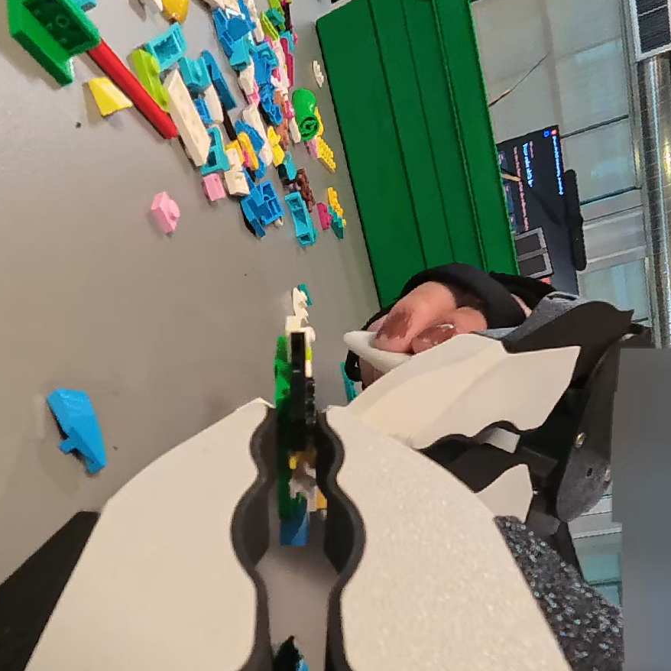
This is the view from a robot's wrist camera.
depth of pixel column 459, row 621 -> 7.3 cm.
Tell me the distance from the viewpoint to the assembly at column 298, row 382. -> 12.8 cm.
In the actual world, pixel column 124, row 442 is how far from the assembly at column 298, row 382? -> 4.1 cm.
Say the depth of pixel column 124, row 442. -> 13.0 cm.
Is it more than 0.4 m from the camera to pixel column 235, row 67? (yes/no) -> No.
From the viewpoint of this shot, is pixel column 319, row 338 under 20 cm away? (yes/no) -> No.
